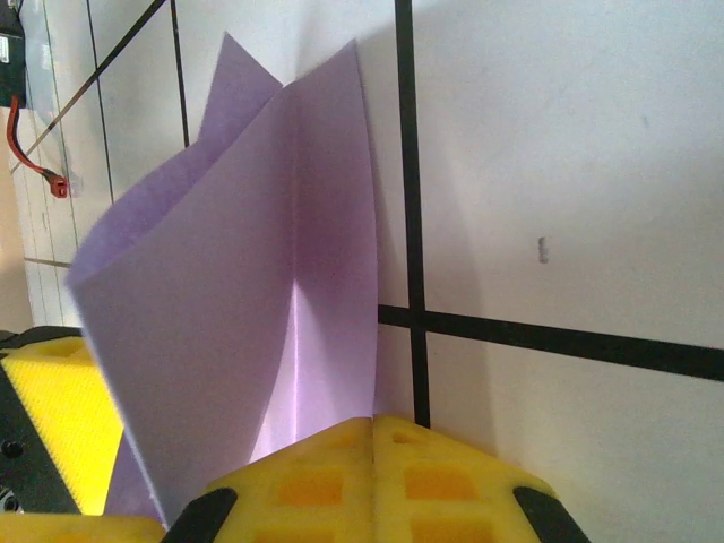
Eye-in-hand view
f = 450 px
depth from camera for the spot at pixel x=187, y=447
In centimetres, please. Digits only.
8.4
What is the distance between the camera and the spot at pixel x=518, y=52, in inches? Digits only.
2.6
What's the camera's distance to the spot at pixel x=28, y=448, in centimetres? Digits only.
12.8
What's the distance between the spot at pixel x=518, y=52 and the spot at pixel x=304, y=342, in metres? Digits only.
0.075
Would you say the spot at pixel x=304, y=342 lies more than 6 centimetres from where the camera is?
Yep.
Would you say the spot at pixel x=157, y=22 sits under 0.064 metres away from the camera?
Nope.
